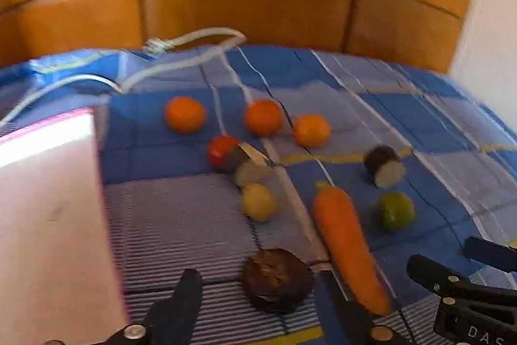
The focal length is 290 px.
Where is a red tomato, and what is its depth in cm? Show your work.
Location: (218, 149)
Edge pixels: (209, 162), (229, 136)
Span in the image = √((229 - 209)² + (162 - 136)²) = 33 px
Actual span ≈ 2.9 cm
Distance = focal length · actual span / span in the image = 290 · 2.9 / 33 = 25.5 cm
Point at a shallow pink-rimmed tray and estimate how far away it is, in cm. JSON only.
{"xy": [16, 270], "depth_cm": 15.4}
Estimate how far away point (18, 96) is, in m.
0.339
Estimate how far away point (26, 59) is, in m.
0.349
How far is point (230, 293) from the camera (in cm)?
17.1
